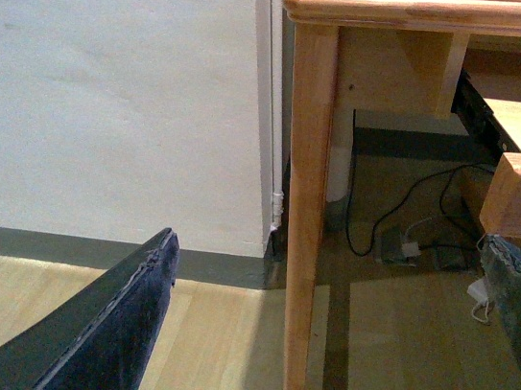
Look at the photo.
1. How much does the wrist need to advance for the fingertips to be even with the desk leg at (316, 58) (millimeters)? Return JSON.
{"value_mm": 262}
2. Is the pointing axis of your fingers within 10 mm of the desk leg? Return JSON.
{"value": false}
